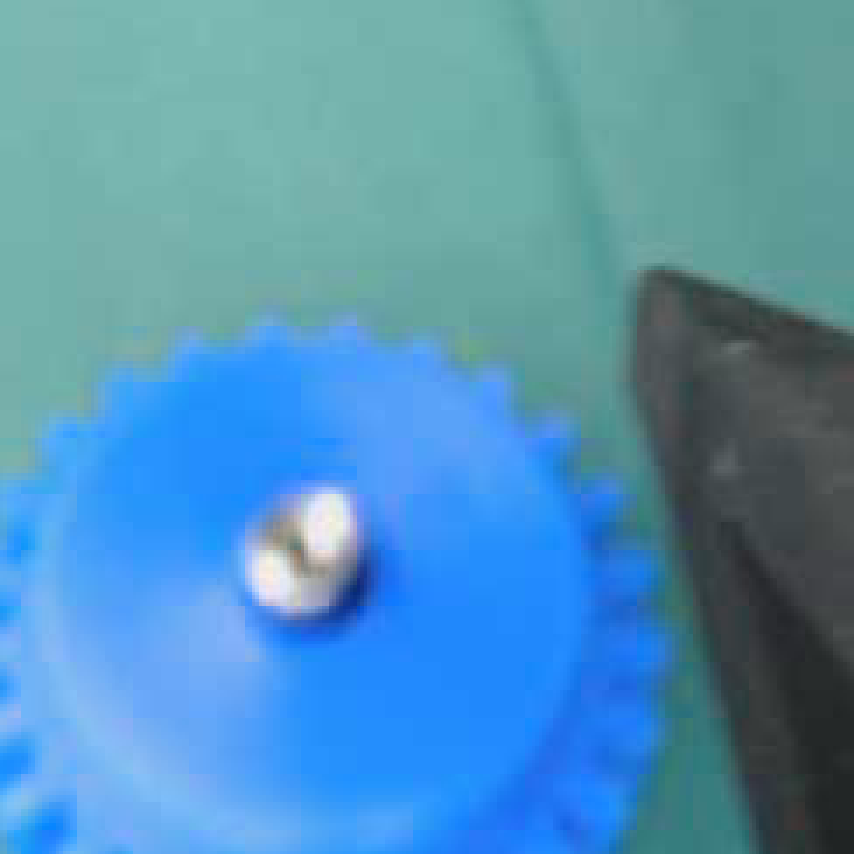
1. Planning a pinch grasp on the shaft @ (x=302, y=551): how wide is it? I need it in mm. Roughly is fine.
12 millimeters
2. For this image, determine the depth of the shaft @ (x=302, y=551). I need it in mm. Roughly is fine.
238 millimeters
3. What's the distance between the shaft @ (x=302, y=551) and the gear @ (x=302, y=775)? I need it in mm. Roughly is fine.
23 millimeters
